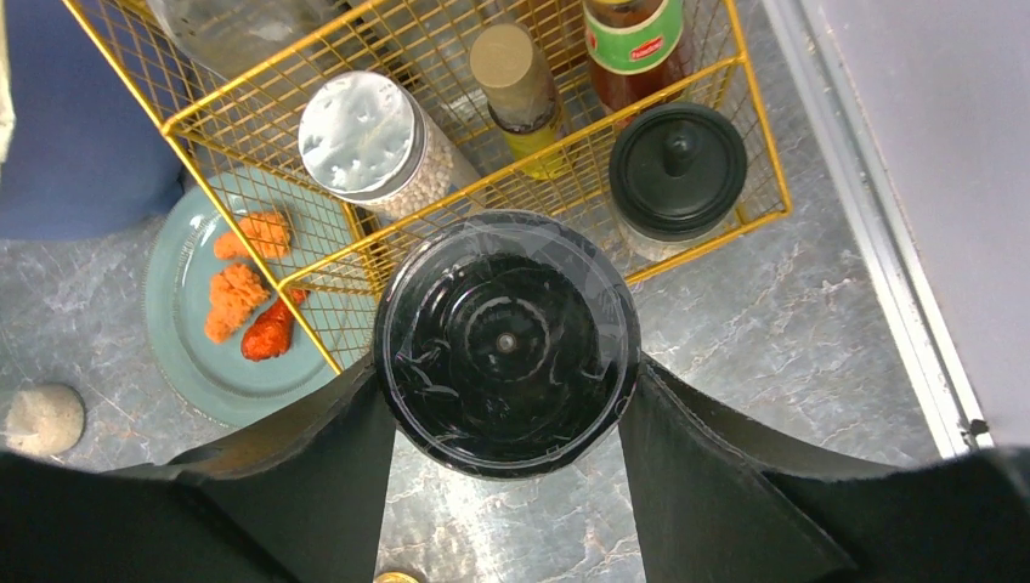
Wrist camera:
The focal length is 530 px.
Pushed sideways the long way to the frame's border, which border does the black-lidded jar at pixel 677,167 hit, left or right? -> Left.
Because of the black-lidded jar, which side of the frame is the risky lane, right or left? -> Right.
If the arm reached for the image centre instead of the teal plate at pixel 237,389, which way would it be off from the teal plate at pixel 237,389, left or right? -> Right.
